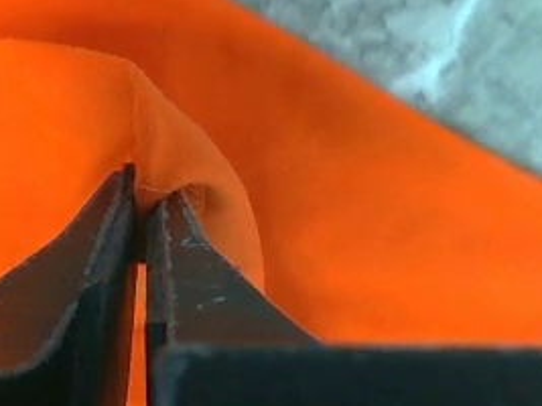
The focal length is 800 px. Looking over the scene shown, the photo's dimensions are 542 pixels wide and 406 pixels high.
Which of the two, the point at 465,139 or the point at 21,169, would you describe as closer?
the point at 21,169

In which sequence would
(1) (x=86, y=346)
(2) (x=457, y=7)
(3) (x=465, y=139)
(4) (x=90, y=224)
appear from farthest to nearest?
(3) (x=465, y=139)
(2) (x=457, y=7)
(4) (x=90, y=224)
(1) (x=86, y=346)

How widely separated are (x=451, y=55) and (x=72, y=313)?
0.181m

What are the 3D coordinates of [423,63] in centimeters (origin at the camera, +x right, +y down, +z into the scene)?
(4.5, -4.1, 23.8)

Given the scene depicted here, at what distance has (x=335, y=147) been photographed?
0.790 feet

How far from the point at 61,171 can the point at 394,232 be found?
11.1 centimetres

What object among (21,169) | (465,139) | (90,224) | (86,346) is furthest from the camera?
(465,139)

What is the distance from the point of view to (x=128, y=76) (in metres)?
0.190

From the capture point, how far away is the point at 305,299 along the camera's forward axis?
26.6cm

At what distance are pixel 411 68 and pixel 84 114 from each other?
0.100 m

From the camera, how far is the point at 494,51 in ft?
0.793

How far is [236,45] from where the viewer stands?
0.717 feet

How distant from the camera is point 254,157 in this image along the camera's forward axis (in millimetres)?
236

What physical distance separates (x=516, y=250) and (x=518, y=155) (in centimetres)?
3.3

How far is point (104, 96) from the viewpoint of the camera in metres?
0.191

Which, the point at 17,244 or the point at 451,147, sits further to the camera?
the point at 451,147

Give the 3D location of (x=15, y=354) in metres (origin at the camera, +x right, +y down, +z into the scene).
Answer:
(-0.023, 0.013, 0.070)

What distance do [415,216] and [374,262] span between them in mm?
20

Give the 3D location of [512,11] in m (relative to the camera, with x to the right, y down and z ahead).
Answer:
(0.070, -0.056, 0.237)

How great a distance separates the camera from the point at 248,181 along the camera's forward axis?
239mm

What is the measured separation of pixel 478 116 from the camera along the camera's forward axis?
0.251 meters

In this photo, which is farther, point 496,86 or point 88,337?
point 496,86
